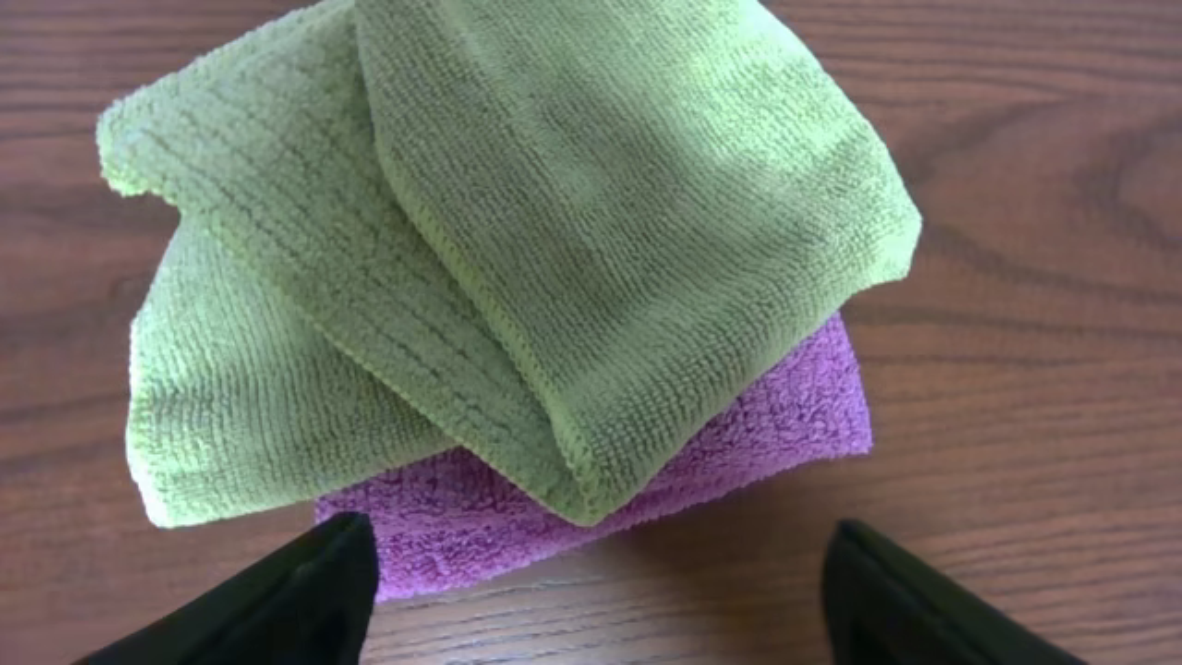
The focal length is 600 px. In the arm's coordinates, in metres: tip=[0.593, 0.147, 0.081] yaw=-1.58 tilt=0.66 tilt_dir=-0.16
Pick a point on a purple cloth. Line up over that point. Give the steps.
Purple cloth: at (462, 529)
Spot straight below the gripper: (575, 526)
Gap right in the image ≈ -0.025 m
Gap up in the image ≈ -0.005 m
Image right, in the arm's axes = (cos(yaw), sin(yaw)) = (cos(-1.58), sin(-1.58)) = (-0.009, -1.000)
Image up, in the arm's axes = (-sin(yaw), cos(yaw)) = (1.000, -0.009)
Move = gap right · image right + gap up · image up = -0.025 · (-0.009, -1.000) + (-0.005) · (1.000, -0.009) = (-0.005, 0.025) m
Target = tip + move = (0.593, 0.147) + (-0.005, 0.025) = (0.588, 0.172) m
Distance to move = √((-0.005)² + 0.025²) = 0.025 m
Lined up before the move (within 0.02 m)? 0.025 ≥ 0.02, so no
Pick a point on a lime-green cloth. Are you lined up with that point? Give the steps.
Lime-green cloth: at (540, 204)
Spot straight below the gripper: (575, 526)
Gap right in the image ≈ -0.009 m
Gap up in the image ≈ 0.069 m
Image right, in the arm's axes = (cos(yaw), sin(yaw)) = (cos(-1.58), sin(-1.58)) = (-0.009, -1.000)
Image up, in the arm's axes = (-sin(yaw), cos(yaw)) = (1.000, -0.009)
Move = gap right · image right + gap up · image up = -0.009 · (-0.009, -1.000) + 0.069 · (1.000, -0.009) = (0.069, 0.008) m
Target = tip + move = (0.593, 0.147) + (0.069, 0.008) = (0.662, 0.155) m
Distance to move = √(0.069² + 0.008²) = 0.069 m
Lined up (within 0.02 m)? 0.069 ≥ 0.02, so no
